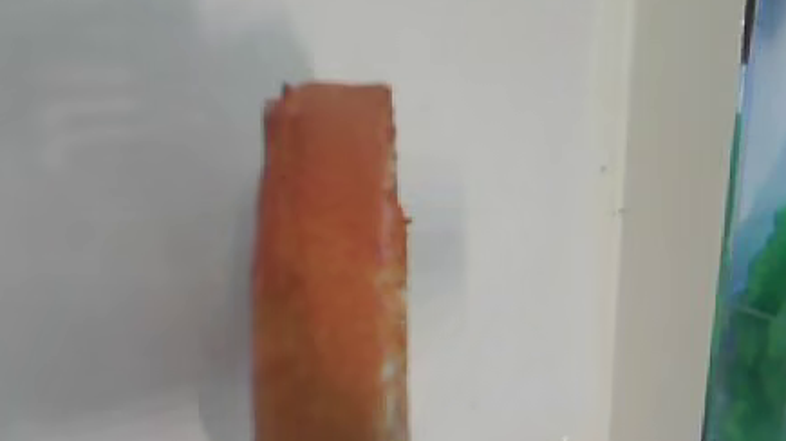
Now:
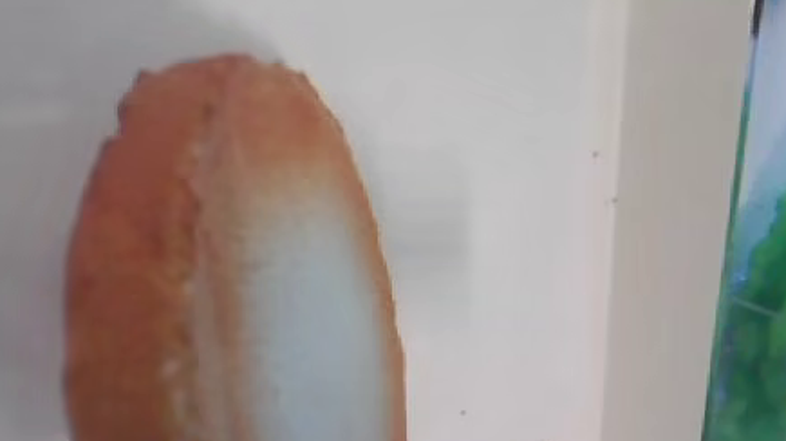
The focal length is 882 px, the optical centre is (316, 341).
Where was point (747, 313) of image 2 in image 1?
[746, 318]
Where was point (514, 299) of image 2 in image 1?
[525, 300]
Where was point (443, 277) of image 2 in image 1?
[459, 278]
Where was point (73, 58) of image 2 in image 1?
[133, 74]
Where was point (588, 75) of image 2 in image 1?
[592, 95]
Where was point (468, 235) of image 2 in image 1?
[482, 240]
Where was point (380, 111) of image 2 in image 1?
[402, 125]
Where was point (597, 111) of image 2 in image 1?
[601, 128]
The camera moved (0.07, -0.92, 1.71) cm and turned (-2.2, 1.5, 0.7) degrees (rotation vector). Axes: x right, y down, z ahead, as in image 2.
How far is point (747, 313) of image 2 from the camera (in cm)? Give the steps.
Same point in image 1: (746, 318)
Lens distortion: small
Without the rotation = (746, 318) rotated by (2.2, -1.5, -0.7) degrees = (718, 279)
Parallax in y = 279 − 313 = -34 px
Pixels from centre = 279 − 341 = -62 px
Depth = (focal length × move down − pixels from centre × move ahead) / parallax = (882 × (-0.92) − (-62) × 1.71) / (-34) = (-811.44 − (-106.02)) / (-34) = -705.42 / (-34) = 20.7 cm
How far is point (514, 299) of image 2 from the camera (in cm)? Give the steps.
Same point in image 1: (525, 300)
Lens distortion: small
Without the rotation = (525, 300) rotated by (2.2, -1.5, -0.7) degrees = (501, 264)
Parallax in y = 264 − 299 = -35 px
Pixels from centre = 264 − 341 = -77 px
Depth = (focal length × move down − pixels from centre × move ahead) / parallax = (882 × (-0.92) − (-77) × 1.71) / (-35) = (-811.44 − (-131.67)) / (-35) = -679.77 / (-35) = 19.4 cm
